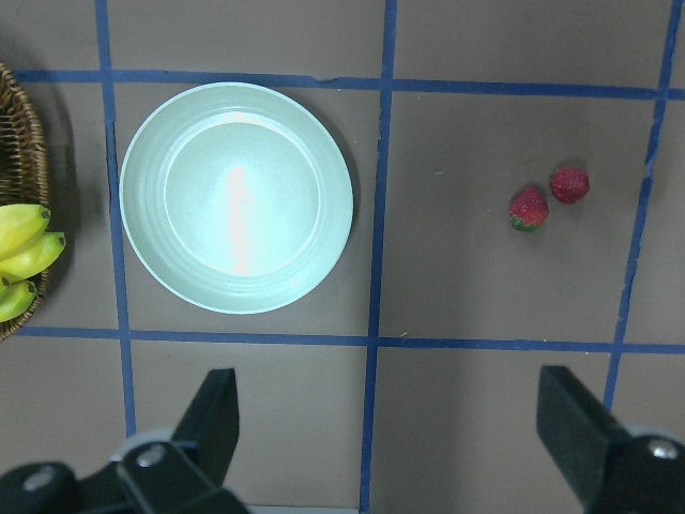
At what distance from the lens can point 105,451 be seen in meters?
0.508

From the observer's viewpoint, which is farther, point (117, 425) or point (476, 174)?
point (117, 425)

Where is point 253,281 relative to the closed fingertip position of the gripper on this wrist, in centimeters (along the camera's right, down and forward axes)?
(-10.0, -1.6, 29.5)

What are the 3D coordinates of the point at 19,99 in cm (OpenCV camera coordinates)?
(-26.2, -12.4, 39.4)

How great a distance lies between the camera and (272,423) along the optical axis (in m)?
0.501

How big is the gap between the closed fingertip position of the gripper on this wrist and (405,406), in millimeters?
359

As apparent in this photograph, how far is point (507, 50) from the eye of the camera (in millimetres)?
422

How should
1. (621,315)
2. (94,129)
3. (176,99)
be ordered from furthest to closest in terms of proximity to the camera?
(621,315), (94,129), (176,99)

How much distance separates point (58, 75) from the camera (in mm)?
424

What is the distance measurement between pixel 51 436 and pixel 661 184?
635mm

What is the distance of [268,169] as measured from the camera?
1.431 feet

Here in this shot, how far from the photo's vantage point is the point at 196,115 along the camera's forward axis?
418 mm

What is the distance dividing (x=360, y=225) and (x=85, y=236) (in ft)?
0.823

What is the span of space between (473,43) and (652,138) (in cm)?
18.0

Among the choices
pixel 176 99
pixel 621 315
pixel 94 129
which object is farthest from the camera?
pixel 621 315

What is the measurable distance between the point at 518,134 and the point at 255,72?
0.233 meters

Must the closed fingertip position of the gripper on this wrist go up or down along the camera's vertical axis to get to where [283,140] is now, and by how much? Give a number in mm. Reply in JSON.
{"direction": "up", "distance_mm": 137}

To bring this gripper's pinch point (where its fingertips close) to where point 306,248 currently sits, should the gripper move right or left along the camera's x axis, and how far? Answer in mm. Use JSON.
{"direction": "left", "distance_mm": 51}

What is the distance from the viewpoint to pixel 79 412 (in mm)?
498

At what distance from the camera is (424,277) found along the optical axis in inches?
18.39

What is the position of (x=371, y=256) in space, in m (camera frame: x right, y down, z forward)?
(0.019, 0.001, 0.462)

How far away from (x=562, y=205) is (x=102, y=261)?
0.424m

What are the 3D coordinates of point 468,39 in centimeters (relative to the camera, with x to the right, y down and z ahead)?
(9.8, -18.2, 41.9)

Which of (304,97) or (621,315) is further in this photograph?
(621,315)

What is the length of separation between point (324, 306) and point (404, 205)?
12.0 centimetres

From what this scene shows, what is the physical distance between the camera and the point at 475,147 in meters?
0.440

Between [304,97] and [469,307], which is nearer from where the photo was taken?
[304,97]
